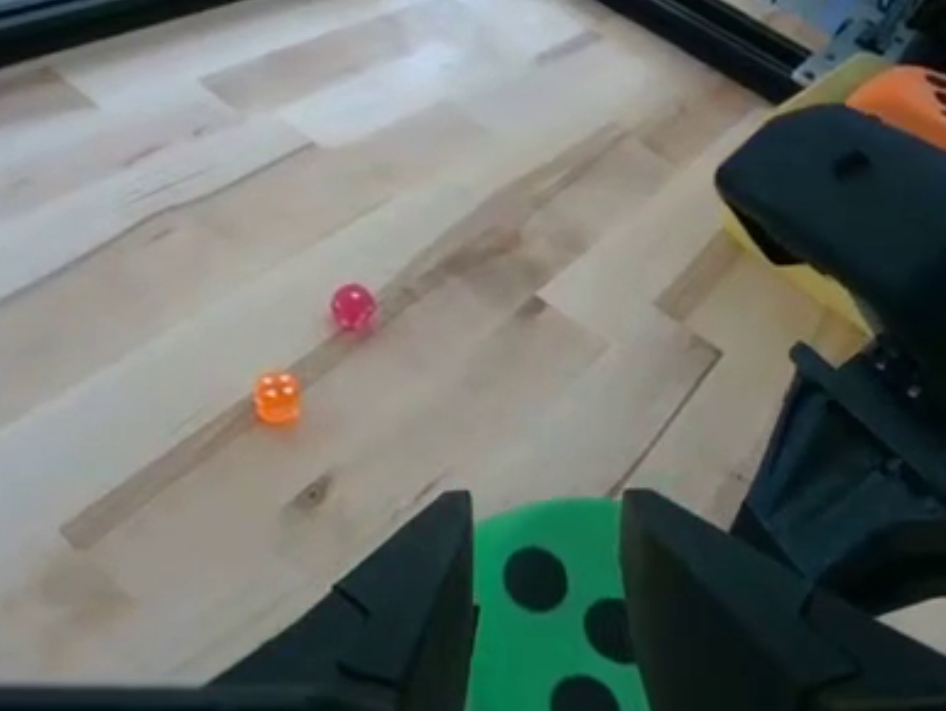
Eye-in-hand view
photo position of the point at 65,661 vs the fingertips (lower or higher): Lower.
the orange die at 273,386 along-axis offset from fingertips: 7.1 in.
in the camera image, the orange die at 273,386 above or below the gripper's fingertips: Above.
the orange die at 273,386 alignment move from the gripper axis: Left by 3.5 in; down by 1.9 in.
